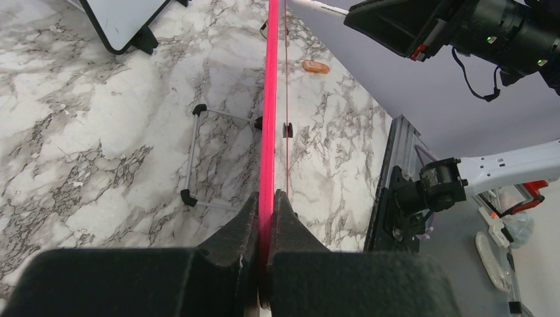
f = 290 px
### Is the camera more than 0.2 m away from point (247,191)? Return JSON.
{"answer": true}

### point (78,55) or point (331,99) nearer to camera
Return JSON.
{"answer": "point (78,55)"}

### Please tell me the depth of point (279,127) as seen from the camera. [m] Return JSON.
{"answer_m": 0.519}

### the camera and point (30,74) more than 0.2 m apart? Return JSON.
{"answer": true}

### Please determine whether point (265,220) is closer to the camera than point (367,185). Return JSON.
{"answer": true}

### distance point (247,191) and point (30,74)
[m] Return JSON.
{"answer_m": 0.289}

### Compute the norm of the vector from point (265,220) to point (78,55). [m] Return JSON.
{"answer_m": 0.386}

